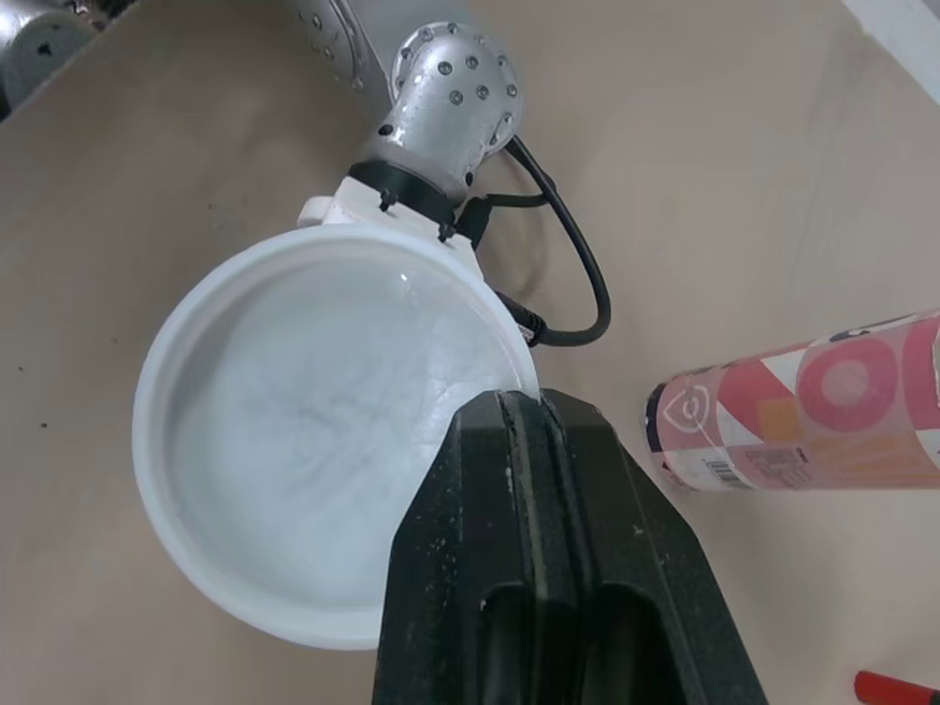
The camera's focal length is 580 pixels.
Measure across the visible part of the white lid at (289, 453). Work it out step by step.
True size ≈ 6.8 cm
Edges: (202, 589), (427, 241)
Size in the image = √((427 − 202)² + (589 − 241)²) = 414 px
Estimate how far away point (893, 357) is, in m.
0.21
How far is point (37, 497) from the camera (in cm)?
20.5
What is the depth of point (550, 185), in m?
0.27
